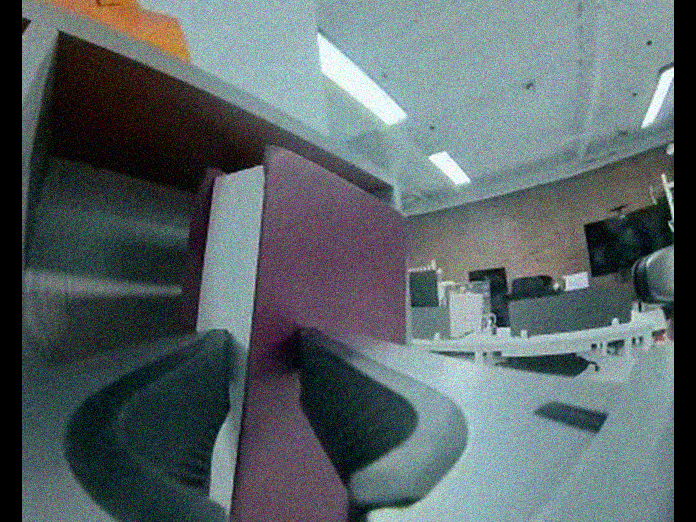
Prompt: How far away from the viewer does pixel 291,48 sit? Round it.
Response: Its depth is about 0.4 m.

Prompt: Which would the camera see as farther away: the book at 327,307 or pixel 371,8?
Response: Pixel 371,8.

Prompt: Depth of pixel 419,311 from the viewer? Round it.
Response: 2.5 m or so.

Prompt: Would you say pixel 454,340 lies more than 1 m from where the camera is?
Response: Yep.

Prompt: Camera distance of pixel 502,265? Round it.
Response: Depth: 4.7 m.

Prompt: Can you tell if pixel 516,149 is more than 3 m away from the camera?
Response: Yep.

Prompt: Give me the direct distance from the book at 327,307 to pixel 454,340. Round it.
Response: Estimated: 2.3 m.

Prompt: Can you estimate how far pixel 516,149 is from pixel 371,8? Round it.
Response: Around 3.4 m, point to point.

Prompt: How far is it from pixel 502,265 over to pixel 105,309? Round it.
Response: Approximately 5.3 m.

